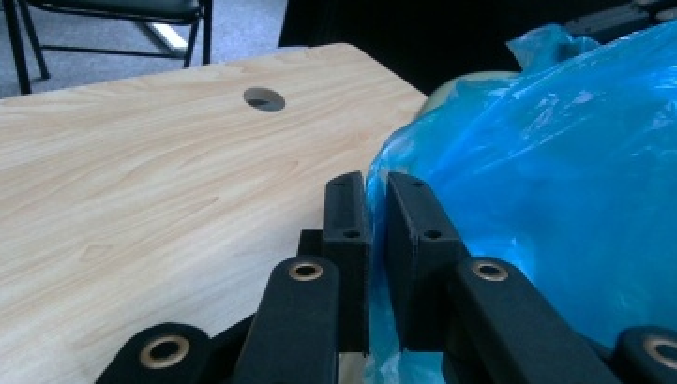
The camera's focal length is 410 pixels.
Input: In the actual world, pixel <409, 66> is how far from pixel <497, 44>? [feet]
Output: 1.1 feet
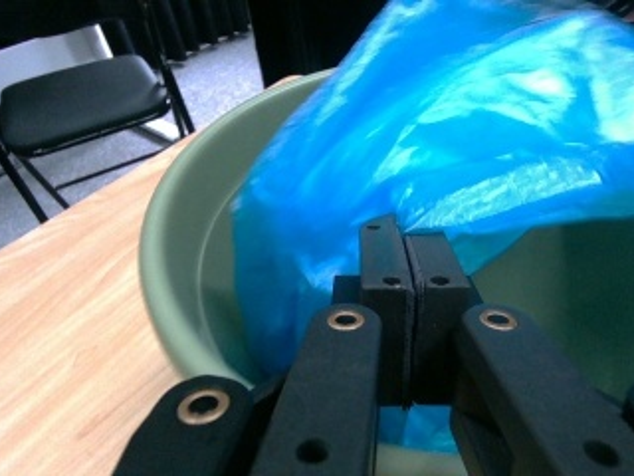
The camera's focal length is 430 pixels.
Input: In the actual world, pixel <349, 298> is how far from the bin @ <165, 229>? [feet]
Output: 0.3 feet
